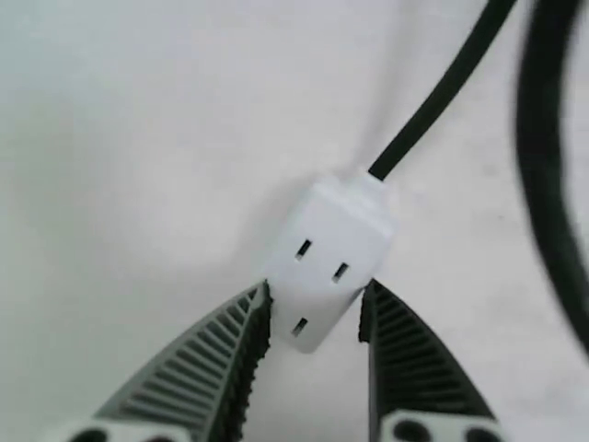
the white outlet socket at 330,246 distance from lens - 12.3cm
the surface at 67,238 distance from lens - 15.0cm
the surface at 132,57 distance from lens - 12.6cm
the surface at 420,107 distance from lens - 12.0cm
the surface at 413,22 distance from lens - 11.3cm
